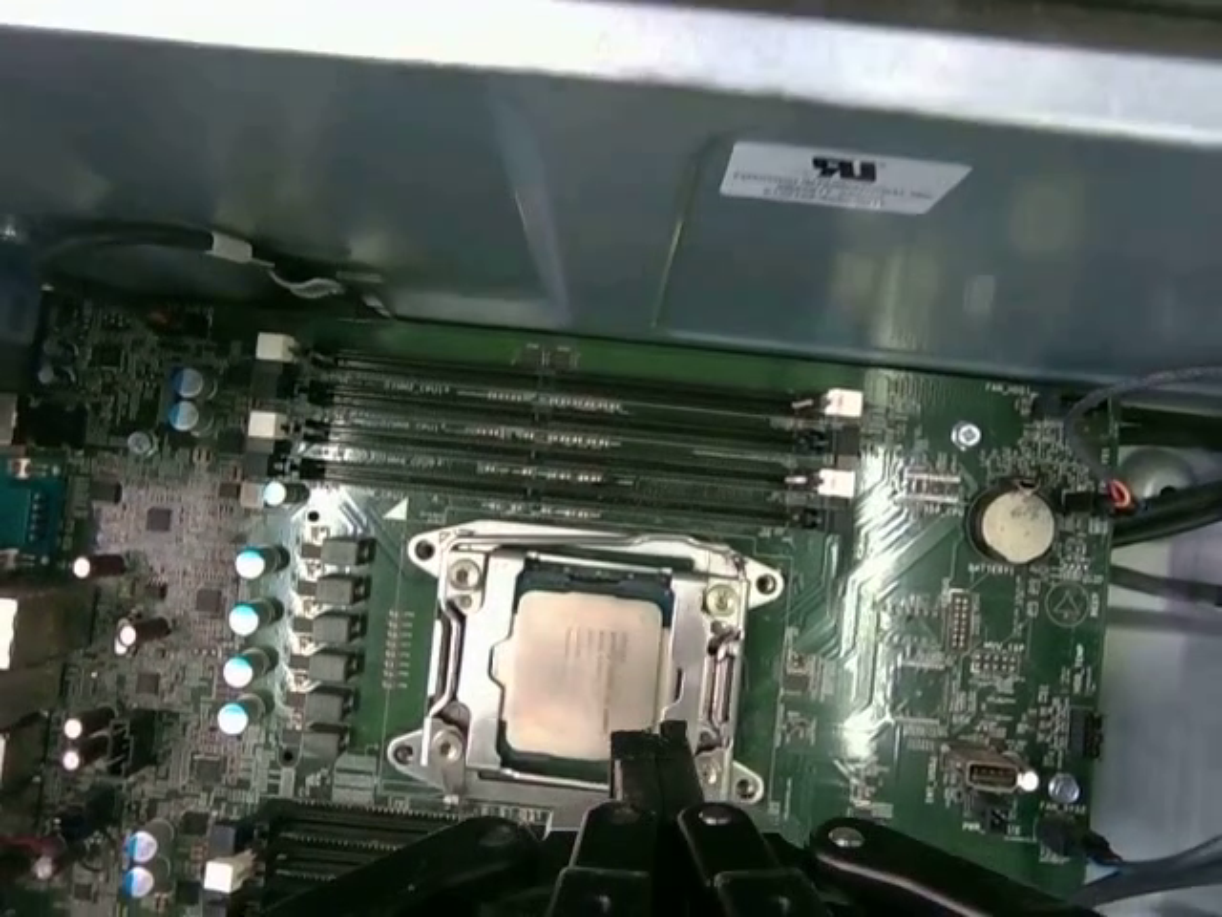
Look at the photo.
Query: the coin battery located at (1012, 522) how wide
Use mm. No need to be exact. Tell me briefly.
Result: Just about 24 mm.
Query: If you measured straight from the cpu cover located at (736, 575) to the coin battery located at (1012, 522) with a ruler, what would you get (mm)? No need to be exact. Tell me briefly.
Result: That's roughly 77 mm.
Query: How far away does the coin battery located at (1012, 522) sit from the point where this was shot (mm)? No need to be exact. Tell me briefly.
Result: Approximately 204 mm.
